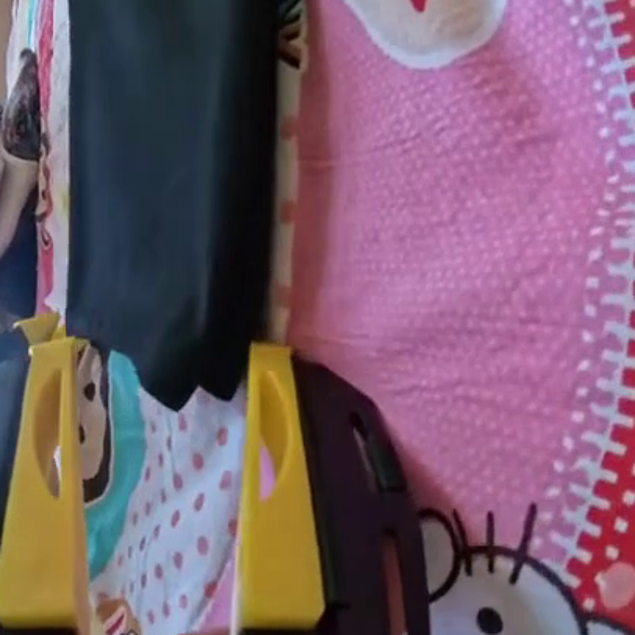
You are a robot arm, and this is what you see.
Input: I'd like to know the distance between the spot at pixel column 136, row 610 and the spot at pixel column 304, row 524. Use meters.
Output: 0.161 m
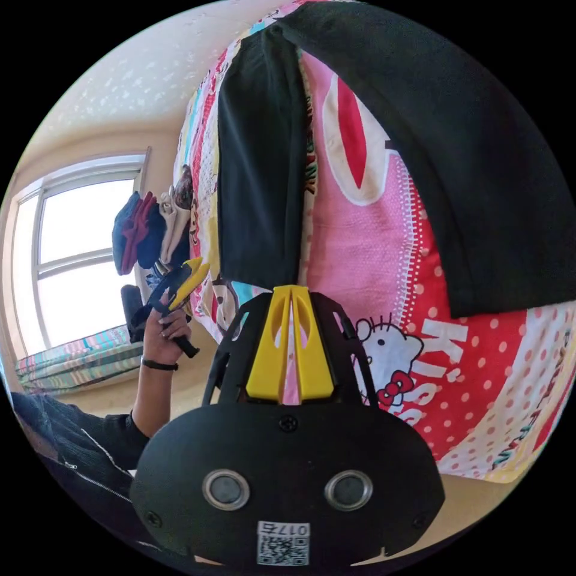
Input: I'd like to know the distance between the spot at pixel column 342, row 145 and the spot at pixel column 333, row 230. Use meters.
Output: 0.085 m
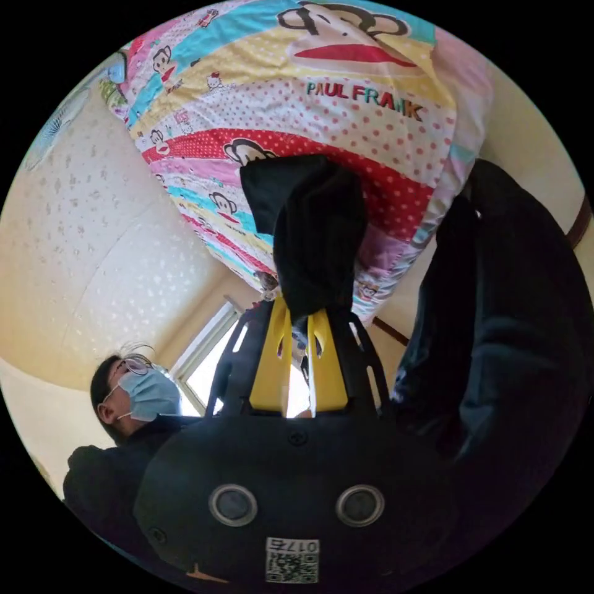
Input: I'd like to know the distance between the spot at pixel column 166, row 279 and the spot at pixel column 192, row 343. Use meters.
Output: 0.745 m
